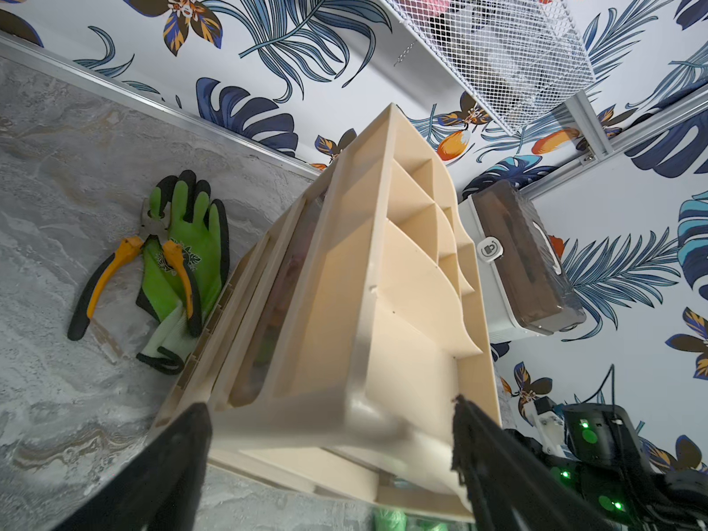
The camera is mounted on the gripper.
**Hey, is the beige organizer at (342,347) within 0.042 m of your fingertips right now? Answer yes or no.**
yes

